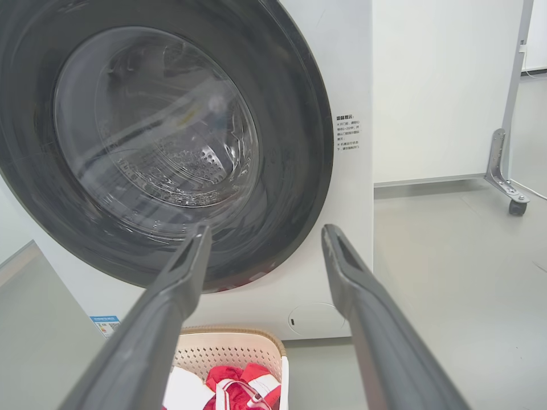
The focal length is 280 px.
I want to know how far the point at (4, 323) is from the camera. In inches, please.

around 35.5 inches

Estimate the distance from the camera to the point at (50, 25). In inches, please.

around 13.4 inches

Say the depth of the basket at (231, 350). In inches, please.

around 19.8 inches

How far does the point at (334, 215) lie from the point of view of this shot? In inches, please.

around 17.8 inches

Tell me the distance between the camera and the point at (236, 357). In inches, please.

around 19.9 inches

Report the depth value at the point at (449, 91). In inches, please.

around 36.2 inches

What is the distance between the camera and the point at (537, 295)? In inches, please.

around 24.7 inches

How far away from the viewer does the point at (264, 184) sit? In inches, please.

around 16.8 inches

